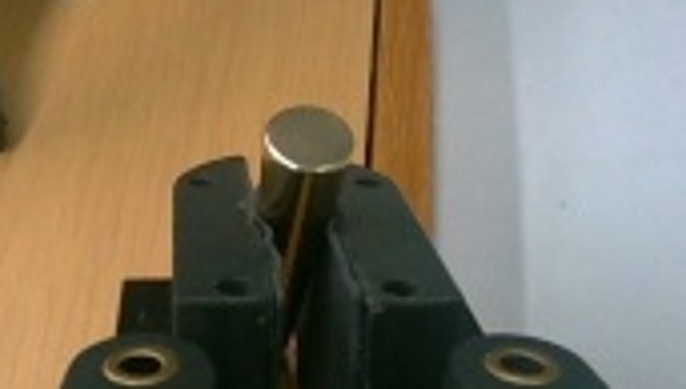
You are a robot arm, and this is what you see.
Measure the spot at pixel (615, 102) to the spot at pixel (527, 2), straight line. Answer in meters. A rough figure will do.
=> ~0.03 m
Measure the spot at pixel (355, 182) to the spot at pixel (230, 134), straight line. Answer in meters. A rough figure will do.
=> ~0.04 m
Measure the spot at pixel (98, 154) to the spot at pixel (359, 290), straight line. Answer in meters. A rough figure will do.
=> ~0.07 m
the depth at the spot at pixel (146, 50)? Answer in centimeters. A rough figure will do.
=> Depth: 15 cm.
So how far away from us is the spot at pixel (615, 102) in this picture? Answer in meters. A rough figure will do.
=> Maybe 0.15 m.
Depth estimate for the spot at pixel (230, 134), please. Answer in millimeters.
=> About 135 mm from the camera.
